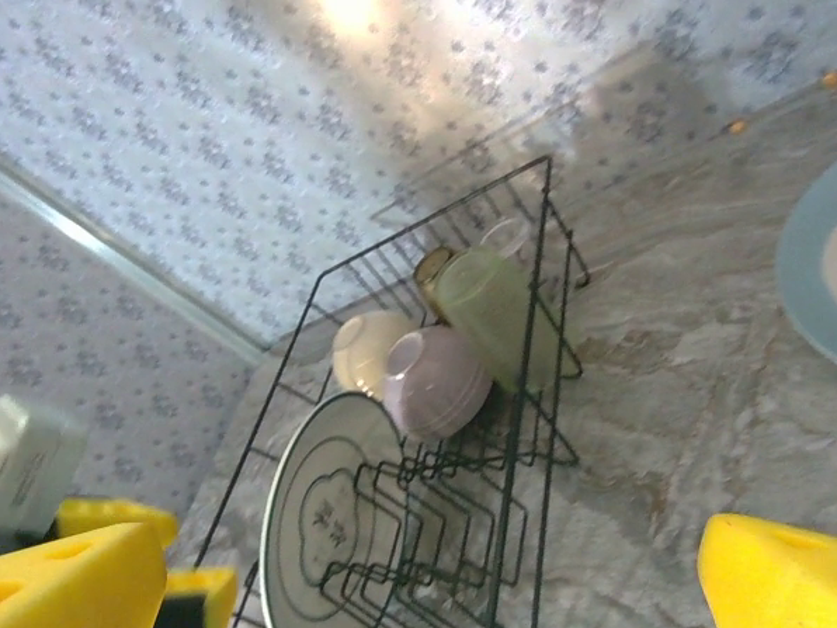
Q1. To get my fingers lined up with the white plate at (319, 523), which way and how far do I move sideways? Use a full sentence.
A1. The sideways correction needed to align the end effector with the white plate at (319, 523) is 3.1 inches left.

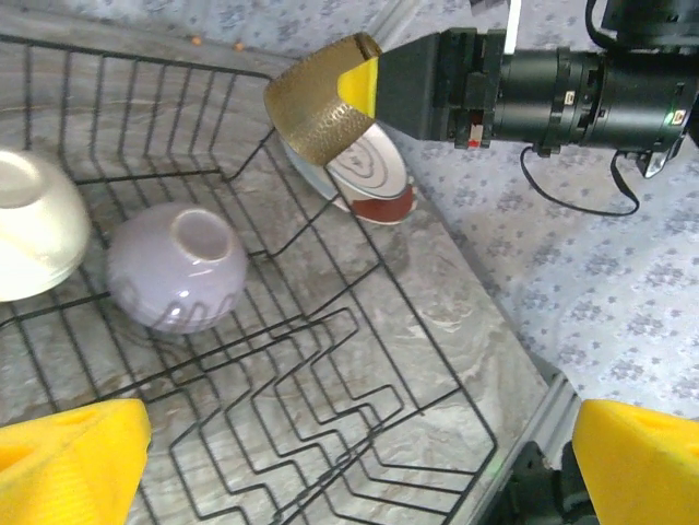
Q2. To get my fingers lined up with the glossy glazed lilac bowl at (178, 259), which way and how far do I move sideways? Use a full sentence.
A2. The sideways correction needed to align the end effector with the glossy glazed lilac bowl at (178, 259) is 5.3 inches left.

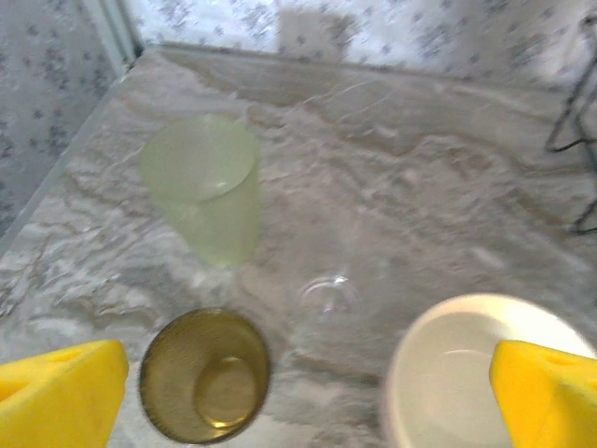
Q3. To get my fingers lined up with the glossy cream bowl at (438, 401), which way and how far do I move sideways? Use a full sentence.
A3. The sideways correction needed to align the end effector with the glossy cream bowl at (438, 401) is 3.2 inches right.

